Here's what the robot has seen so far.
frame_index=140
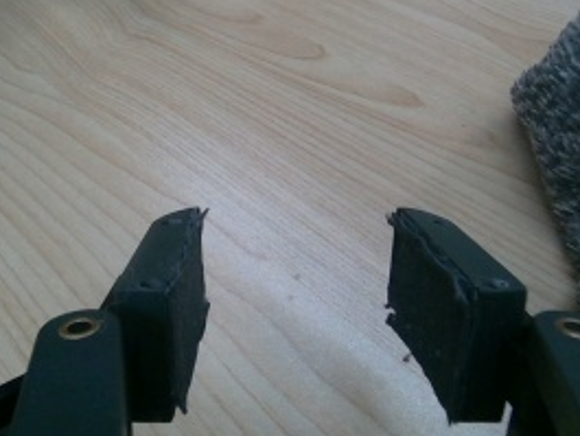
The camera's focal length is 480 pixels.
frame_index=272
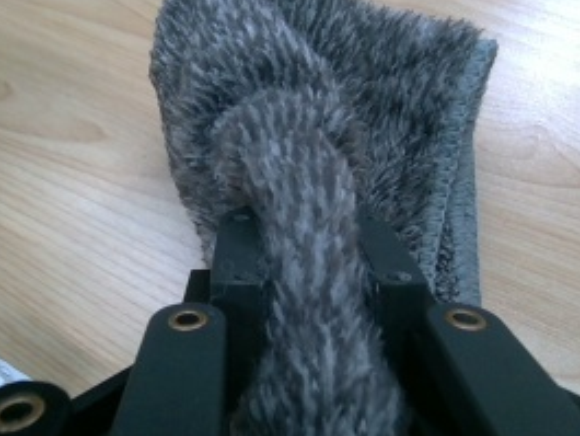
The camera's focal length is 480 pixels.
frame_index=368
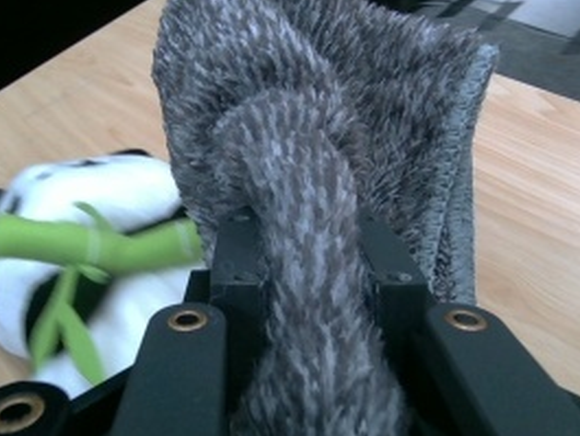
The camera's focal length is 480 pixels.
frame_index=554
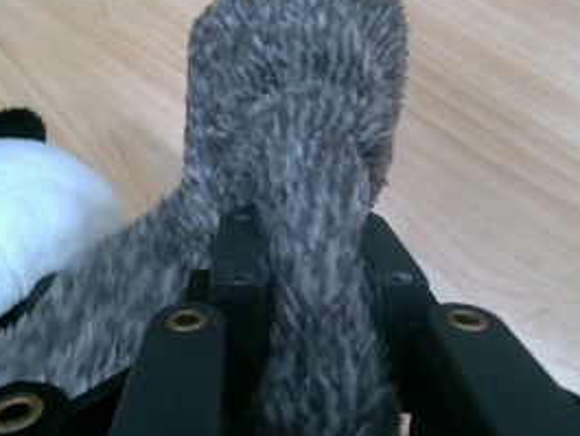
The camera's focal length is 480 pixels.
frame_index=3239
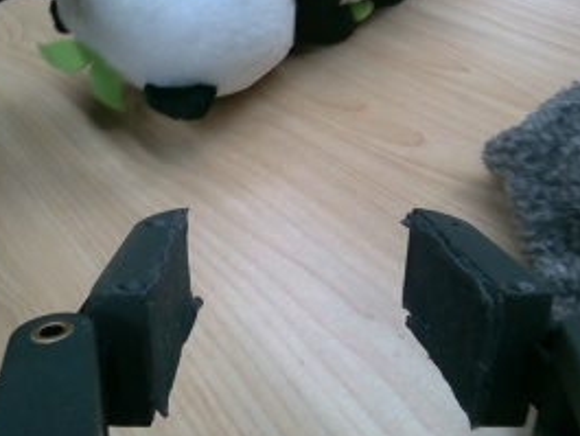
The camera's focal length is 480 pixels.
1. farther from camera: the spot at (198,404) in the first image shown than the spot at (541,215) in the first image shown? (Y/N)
N
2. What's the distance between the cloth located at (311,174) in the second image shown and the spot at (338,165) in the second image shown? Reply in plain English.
They're about 0.6 centimetres apart.
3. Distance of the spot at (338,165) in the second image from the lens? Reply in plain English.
About 8.7 centimetres.
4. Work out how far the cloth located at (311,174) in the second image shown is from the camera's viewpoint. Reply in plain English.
That's 8.5 centimetres.
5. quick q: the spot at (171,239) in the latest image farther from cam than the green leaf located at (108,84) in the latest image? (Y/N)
N
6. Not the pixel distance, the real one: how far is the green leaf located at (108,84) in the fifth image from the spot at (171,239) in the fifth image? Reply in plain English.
It's about 21.2 centimetres.
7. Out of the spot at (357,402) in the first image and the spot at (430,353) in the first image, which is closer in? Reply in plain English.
The spot at (430,353) in the first image, I think.
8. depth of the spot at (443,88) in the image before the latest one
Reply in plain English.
Depth: 25.3 centimetres.
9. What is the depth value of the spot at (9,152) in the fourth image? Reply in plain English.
Maybe 17.4 centimetres.
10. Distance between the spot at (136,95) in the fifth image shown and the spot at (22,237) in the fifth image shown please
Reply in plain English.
That's roughly 12.0 centimetres.
